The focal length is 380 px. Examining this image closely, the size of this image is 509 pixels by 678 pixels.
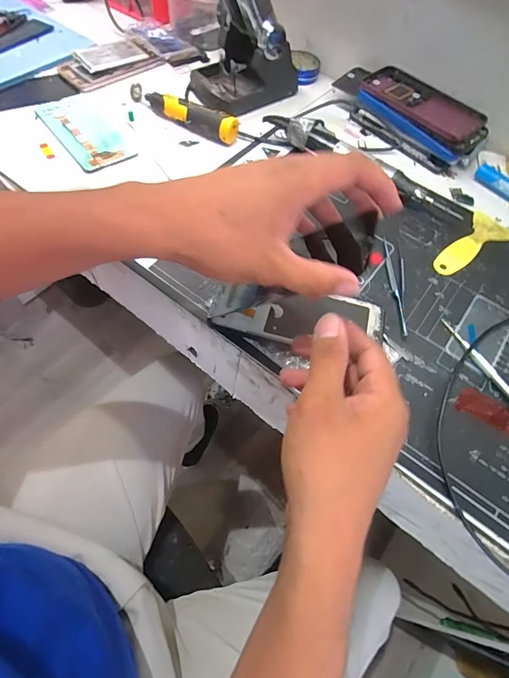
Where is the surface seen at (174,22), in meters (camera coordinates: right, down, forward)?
(-0.135, -0.536, 0.647)

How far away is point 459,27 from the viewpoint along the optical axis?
48.2 centimetres

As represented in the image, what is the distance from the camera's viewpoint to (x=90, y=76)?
55.5 centimetres

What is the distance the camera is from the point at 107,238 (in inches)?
8.86

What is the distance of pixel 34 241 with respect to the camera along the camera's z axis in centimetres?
22.2

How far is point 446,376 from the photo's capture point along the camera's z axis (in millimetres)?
359

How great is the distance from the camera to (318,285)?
23.5 cm

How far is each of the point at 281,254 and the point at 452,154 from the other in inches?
16.03

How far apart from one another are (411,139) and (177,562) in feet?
2.174

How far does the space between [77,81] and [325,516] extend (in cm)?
64.6

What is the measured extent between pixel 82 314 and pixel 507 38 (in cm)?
125.4

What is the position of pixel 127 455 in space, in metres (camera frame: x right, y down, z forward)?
(-0.165, 0.153, 0.500)

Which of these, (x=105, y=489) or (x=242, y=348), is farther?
(x=105, y=489)

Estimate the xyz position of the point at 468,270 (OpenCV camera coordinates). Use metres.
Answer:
(0.240, -0.077, 0.430)

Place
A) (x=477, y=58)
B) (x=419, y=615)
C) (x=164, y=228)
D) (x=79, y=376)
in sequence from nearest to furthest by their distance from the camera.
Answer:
(x=164, y=228)
(x=477, y=58)
(x=419, y=615)
(x=79, y=376)

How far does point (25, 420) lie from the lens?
111.6 cm

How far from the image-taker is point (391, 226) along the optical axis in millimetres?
453

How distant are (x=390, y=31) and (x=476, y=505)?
1.972ft

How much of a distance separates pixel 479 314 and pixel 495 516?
0.650ft

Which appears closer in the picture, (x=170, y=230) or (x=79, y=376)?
(x=170, y=230)

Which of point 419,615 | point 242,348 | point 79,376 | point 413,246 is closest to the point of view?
point 242,348

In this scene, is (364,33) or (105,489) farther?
(364,33)

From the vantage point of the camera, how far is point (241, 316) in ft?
1.165
